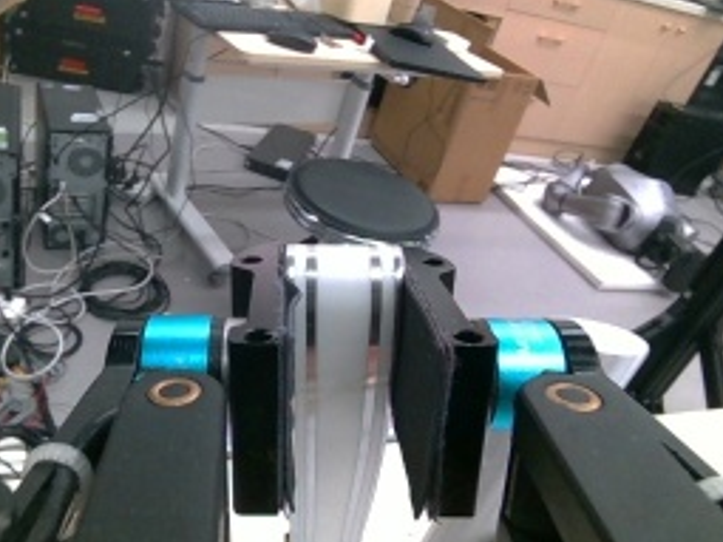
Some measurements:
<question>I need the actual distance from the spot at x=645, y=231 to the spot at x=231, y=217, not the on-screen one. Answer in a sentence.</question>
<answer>The distance separating the spot at x=645, y=231 and the spot at x=231, y=217 is roughly 1.52 meters.</answer>
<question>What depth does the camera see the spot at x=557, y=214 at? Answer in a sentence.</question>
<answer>The camera sees the spot at x=557, y=214 at a depth of 2.59 meters.</answer>
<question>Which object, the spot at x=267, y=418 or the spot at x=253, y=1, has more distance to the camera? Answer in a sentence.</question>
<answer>Between the spot at x=267, y=418 and the spot at x=253, y=1, the one lying at greater depth is the spot at x=253, y=1.</answer>
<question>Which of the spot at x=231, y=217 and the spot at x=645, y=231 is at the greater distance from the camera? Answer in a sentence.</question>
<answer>Between the spot at x=231, y=217 and the spot at x=645, y=231, the more distant from the lens is the spot at x=645, y=231.</answer>
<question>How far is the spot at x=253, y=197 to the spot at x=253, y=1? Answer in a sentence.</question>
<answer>distance from the spot at x=253, y=197 to the spot at x=253, y=1 is roughly 0.70 meters</answer>
